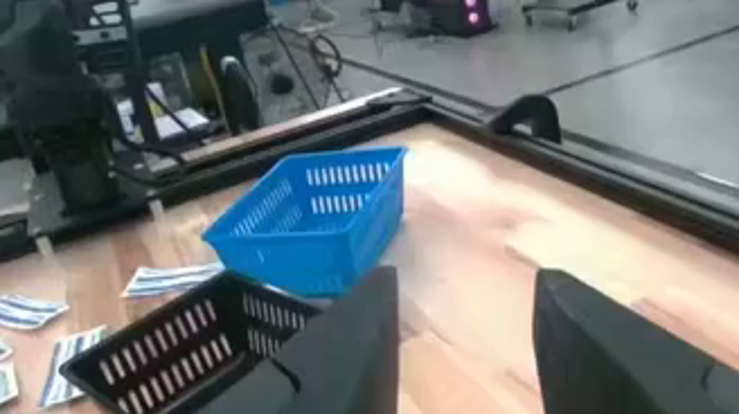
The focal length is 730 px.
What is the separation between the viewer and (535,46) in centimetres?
425.5

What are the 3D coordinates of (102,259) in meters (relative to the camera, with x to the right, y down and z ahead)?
(-0.235, 0.046, 0.656)

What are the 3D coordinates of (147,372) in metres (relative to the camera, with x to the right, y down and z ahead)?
(-0.126, 0.094, 0.427)

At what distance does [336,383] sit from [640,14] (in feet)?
15.924

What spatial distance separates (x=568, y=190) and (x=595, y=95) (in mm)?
2912

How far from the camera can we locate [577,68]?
12.198 ft

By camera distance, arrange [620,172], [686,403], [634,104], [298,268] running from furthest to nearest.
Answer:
1. [634,104]
2. [620,172]
3. [298,268]
4. [686,403]

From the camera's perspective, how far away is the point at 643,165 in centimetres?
256.6

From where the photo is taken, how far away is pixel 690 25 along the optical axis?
3.963m

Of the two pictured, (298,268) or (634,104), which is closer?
(298,268)

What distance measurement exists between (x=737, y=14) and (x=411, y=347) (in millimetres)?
4272

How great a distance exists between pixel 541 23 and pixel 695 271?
4559 mm

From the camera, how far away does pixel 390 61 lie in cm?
461.1

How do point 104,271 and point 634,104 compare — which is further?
point 634,104

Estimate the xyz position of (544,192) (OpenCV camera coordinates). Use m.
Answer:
(0.143, -0.012, 0.594)

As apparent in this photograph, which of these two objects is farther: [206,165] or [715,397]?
[206,165]

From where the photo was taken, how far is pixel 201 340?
44.8cm

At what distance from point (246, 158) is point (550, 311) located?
0.711 m

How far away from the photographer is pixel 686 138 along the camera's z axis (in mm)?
2695

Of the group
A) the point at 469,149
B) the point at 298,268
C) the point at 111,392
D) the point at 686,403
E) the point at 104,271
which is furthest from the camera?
the point at 469,149

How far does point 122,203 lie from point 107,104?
99 mm

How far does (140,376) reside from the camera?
1.392ft

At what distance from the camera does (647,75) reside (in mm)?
3419
